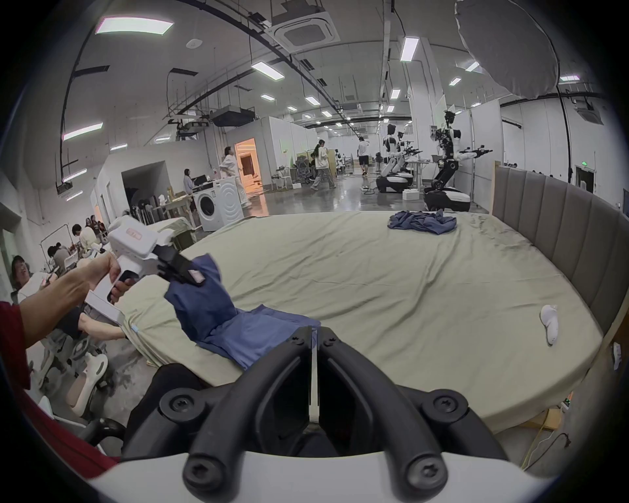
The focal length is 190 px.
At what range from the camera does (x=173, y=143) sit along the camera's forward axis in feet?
15.91

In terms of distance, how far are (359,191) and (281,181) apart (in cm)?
335.6

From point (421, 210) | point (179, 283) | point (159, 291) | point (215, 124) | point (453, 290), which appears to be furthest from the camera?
point (215, 124)

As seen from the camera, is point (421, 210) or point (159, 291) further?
point (421, 210)

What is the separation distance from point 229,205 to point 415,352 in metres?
3.22

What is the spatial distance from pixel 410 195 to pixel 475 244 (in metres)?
2.92

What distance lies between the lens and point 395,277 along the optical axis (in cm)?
50.9

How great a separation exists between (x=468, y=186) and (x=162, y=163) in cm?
896.9

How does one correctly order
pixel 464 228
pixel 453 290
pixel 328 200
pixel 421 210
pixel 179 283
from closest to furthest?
1. pixel 179 283
2. pixel 453 290
3. pixel 464 228
4. pixel 421 210
5. pixel 328 200

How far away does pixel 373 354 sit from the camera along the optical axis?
31.1 cm

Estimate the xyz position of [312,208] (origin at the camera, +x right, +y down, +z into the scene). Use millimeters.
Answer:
(-40, -814, 3435)

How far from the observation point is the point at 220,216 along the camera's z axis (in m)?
2.74

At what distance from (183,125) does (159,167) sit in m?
1.81

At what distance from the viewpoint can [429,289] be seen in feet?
1.44

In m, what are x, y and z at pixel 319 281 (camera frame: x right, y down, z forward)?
(0.016, 0.087, 0.549)

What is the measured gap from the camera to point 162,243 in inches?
11.50

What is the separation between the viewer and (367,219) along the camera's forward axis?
39.58 inches

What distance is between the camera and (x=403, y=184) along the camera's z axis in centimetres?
361.0

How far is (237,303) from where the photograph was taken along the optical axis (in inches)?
19.55

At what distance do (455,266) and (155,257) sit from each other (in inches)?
31.67

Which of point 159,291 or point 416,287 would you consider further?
point 159,291

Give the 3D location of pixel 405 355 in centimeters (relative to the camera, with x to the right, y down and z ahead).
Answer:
(17.2, 19.6, 29.2)

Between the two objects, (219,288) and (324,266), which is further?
(324,266)
